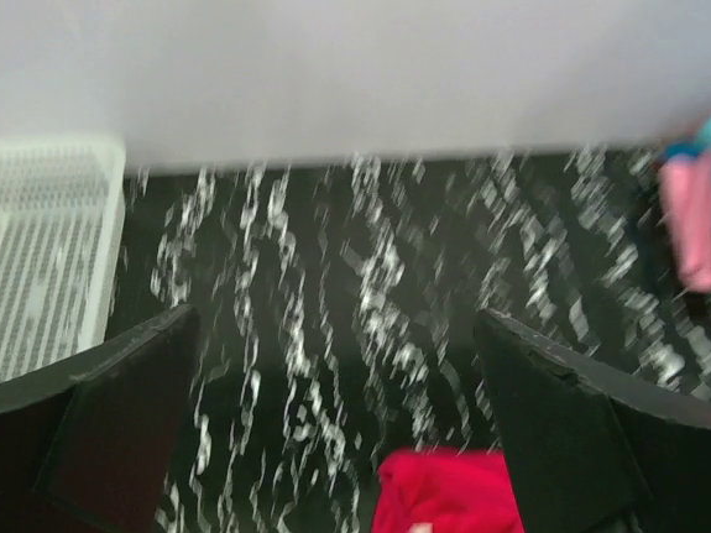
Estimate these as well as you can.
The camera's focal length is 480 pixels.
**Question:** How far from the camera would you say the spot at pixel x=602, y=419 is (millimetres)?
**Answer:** Approx. 81 millimetres

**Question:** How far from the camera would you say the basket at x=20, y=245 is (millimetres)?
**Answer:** Approx. 636 millimetres

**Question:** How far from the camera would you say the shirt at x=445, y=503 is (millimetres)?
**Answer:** Approx. 480 millimetres

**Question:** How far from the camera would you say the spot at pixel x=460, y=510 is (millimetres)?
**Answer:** Approx. 478 millimetres

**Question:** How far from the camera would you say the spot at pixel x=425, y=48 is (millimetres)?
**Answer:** Approx. 580 millimetres

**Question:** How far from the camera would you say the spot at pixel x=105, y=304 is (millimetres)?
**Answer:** Approx. 586 millimetres

